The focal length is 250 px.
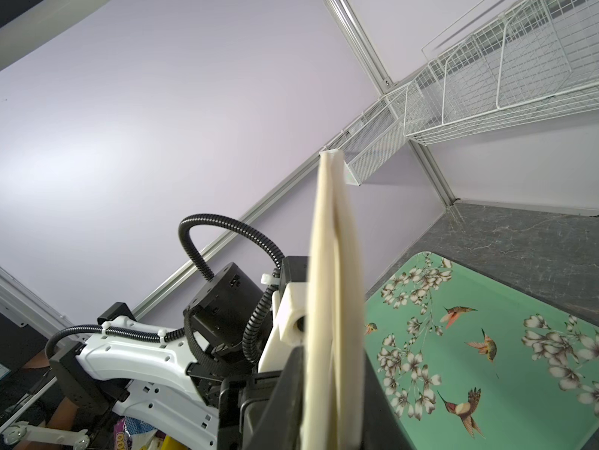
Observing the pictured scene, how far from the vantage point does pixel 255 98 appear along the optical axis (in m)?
0.673

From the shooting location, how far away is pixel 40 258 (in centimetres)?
64.3

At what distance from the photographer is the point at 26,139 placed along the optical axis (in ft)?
1.990

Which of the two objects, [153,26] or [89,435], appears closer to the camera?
[89,435]

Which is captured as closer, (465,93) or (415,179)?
(465,93)

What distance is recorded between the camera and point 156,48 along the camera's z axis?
621 millimetres

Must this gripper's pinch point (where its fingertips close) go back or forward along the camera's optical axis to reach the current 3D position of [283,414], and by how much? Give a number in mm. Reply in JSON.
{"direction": "back", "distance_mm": 31}

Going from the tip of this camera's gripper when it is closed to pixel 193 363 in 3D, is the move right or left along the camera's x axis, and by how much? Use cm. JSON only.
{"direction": "left", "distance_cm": 12.7}

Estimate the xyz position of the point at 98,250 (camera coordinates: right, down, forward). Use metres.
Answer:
(-0.474, 0.056, 0.661)

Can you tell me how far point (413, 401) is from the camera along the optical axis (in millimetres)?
427

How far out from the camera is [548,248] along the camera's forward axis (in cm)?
44.4

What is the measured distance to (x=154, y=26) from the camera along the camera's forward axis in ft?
2.017

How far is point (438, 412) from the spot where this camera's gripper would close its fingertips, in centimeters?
43.0

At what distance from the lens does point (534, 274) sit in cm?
43.1

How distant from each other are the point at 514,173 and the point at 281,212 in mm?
596

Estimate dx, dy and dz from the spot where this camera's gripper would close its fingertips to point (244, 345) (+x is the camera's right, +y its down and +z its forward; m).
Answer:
(-0.055, 0.049, 0.131)

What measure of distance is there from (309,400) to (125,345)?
366 millimetres

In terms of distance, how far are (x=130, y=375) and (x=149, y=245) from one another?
1.306 feet

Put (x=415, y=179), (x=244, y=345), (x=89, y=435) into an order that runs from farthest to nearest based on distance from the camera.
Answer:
(x=415, y=179) > (x=89, y=435) > (x=244, y=345)

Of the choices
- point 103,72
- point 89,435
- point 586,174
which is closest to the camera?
point 89,435

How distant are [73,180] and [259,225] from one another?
0.424 m

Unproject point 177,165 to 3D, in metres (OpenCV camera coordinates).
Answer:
(-0.299, -0.141, 0.663)

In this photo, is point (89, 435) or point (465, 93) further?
point (465, 93)

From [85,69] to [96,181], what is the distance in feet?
0.751

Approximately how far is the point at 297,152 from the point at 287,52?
0.247 m

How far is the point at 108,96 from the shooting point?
2.032 ft

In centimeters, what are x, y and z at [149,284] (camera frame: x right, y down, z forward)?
(-37.4, 13.9, 69.0)
